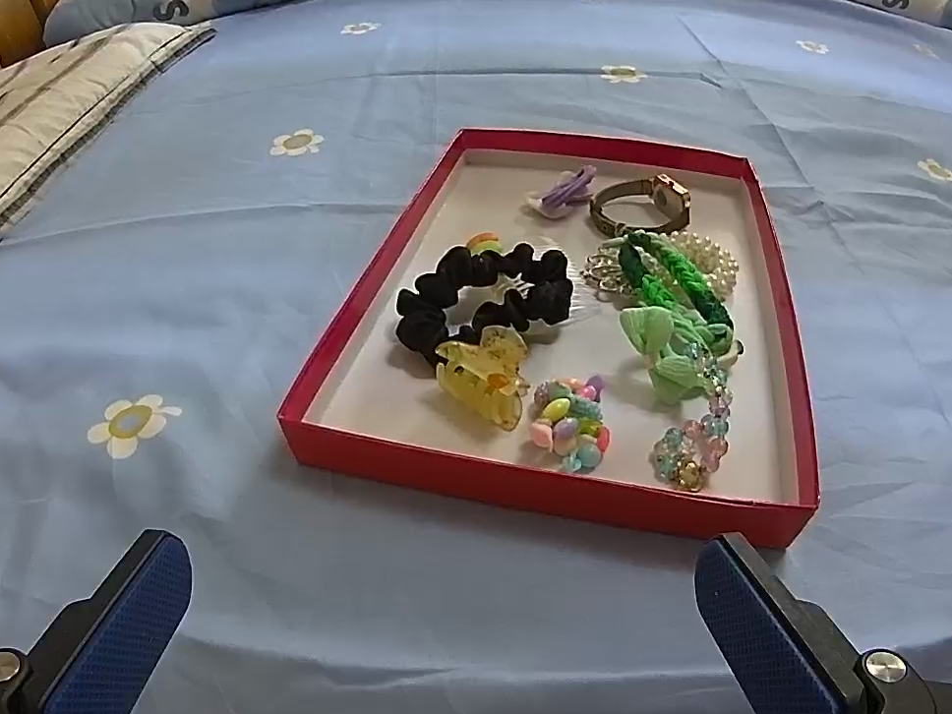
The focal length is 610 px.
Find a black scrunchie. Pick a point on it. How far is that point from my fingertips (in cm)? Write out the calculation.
Where the fingertips would meet: pixel (442, 522), depth ≈ 13.1 cm
Black scrunchie: pixel (545, 300), depth ≈ 27.9 cm
Ahead = object depth - fingertip depth = 27.9 - 13.1 = 14.8 cm
Right of the fingertips ≈ 4.8 cm
Down from the fingertips ≈ -6.4 cm
Distance = sqrt(ahead^2 + right^2 + down^2) = sqrt(14.8^2 + 4.8^2 + (-6.4)^2) = 16.8 cm
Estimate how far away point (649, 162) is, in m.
0.397
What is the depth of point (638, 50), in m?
0.573
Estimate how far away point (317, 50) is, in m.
0.637
